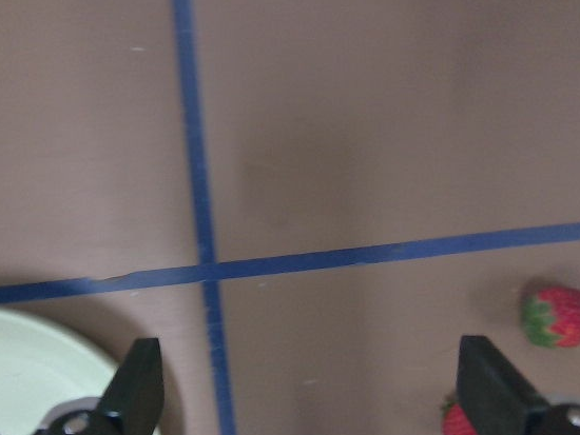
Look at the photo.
In its own frame, the gripper should go toward the plate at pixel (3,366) by 161 millimetres left and 57 millimetres down.
Measured against the claw, the strawberry at pixel (558,311) lies right.
Only counting the approach direction, the strawberry at pixel (558,311) is forward of the fingertip plane by 86 millimetres.
